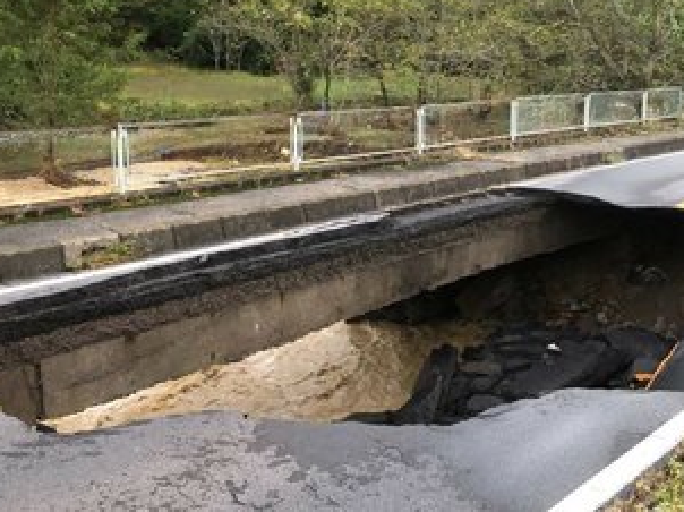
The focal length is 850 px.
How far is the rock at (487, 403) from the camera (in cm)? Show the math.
Edges: (467, 410), (500, 397)
Physical span ~ 36.5 cm
Apparent span = sqrt((500 - 467)**2 + (410 - 397)**2) = 35 px
Distance from the camera = focal length * physical span / apparent span = 850 * 36.5 / 35 = 886.4 cm
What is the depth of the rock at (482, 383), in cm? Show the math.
Edges: (469, 383), (497, 383)
Physical span ~ 29.9 cm
Apparent span = 497 - 469 = 28 px
Distance from the camera = focal length * physical span / apparent span = 850 * 29.9 / 28 = 907.7 cm
